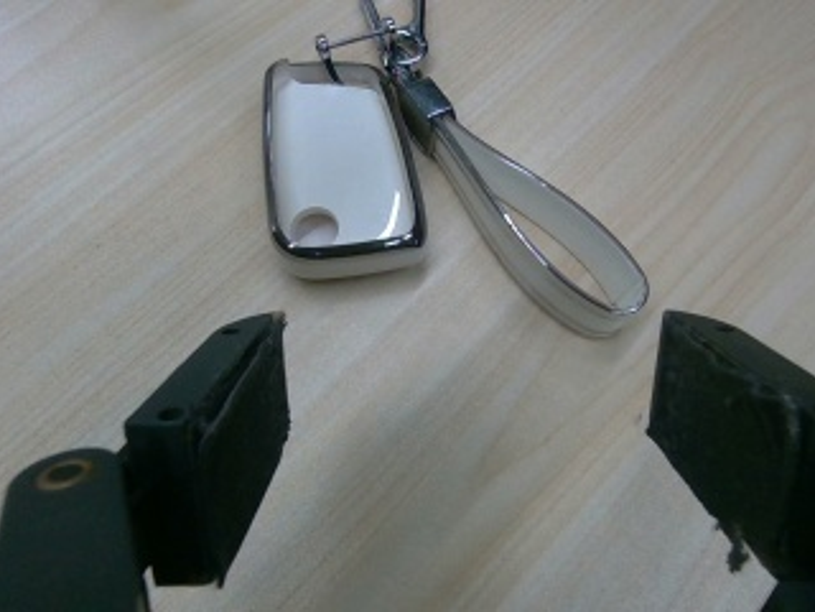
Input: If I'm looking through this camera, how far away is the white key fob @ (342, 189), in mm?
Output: 145 millimeters
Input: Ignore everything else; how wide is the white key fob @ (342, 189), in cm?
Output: 3.9 centimeters
